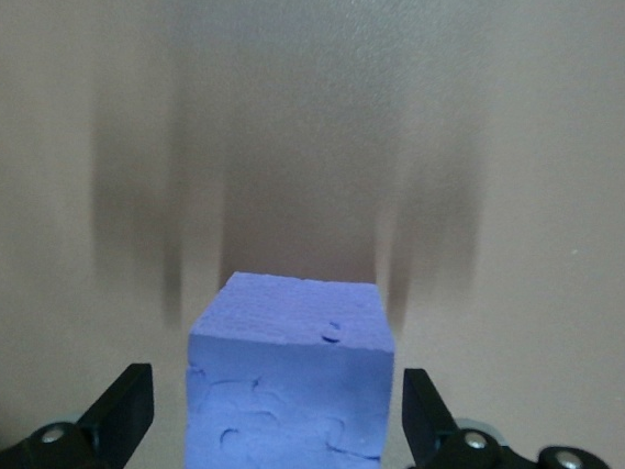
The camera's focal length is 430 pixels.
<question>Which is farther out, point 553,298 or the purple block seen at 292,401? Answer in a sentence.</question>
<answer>Checking point 553,298 against the purple block seen at 292,401, the farther from the camera turns out to be point 553,298.</answer>
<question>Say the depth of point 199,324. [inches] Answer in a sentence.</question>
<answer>Along the camera's viewing axis, point 199,324 is 4.9 inches out.</answer>
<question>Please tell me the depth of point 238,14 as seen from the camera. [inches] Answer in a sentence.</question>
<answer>Point 238,14 sits 6.3 inches from the camera.</answer>
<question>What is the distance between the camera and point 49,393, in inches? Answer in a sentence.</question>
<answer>Point 49,393 appears at a camera distance of 7.5 inches.</answer>
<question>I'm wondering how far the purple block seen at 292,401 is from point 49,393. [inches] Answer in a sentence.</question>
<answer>As the crow flies, point 49,393 to the purple block seen at 292,401 is 5.4 inches.</answer>
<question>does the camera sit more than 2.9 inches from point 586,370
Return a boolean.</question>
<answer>True</answer>
